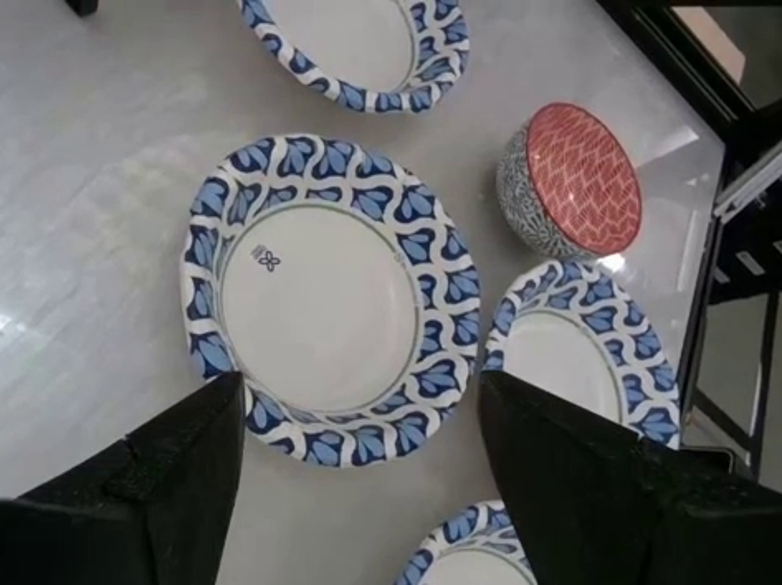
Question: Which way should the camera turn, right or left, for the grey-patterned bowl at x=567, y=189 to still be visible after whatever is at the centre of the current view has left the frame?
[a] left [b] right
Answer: b

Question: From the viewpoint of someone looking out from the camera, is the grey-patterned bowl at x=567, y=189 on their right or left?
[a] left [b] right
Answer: b

